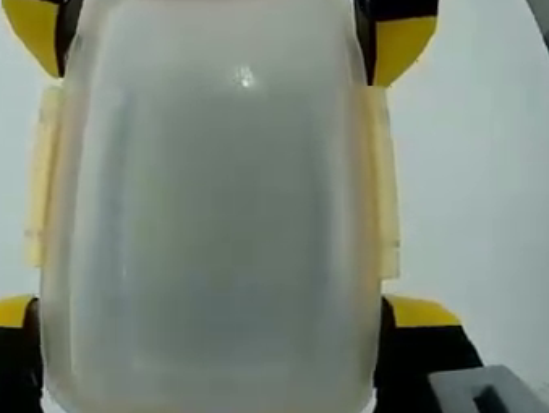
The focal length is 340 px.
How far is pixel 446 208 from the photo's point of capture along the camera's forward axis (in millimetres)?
185

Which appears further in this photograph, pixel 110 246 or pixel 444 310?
pixel 110 246

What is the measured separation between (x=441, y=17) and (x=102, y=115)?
9.24 inches

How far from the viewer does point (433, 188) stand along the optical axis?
186 millimetres

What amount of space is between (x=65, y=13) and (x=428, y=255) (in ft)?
0.665

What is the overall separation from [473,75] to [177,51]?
0.649 ft

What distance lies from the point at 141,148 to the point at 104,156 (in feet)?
0.056

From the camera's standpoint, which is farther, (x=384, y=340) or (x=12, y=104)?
(x=12, y=104)

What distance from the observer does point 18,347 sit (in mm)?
66

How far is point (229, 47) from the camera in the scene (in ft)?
0.483

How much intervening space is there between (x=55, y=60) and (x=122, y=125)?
0.046 meters

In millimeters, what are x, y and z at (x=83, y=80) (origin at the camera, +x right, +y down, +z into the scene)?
(-87, -56, 132)

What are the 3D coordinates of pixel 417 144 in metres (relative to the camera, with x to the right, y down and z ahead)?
(0.085, -0.032, 0.188)

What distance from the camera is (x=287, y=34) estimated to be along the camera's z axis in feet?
0.496

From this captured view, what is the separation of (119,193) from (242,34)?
0.306 ft

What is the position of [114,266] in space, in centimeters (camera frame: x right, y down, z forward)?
(-6.4, 2.7, 12.8)

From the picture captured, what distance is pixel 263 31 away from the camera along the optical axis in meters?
0.150

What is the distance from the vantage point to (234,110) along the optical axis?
146mm

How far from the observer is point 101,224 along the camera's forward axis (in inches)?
5.12

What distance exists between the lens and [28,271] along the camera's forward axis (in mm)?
156

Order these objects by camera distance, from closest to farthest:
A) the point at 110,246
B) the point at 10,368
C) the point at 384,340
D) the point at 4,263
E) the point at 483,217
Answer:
the point at 10,368 → the point at 384,340 → the point at 110,246 → the point at 4,263 → the point at 483,217

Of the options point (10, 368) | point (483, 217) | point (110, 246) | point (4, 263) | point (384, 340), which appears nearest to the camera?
point (10, 368)

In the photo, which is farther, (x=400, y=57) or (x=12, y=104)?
(x=12, y=104)
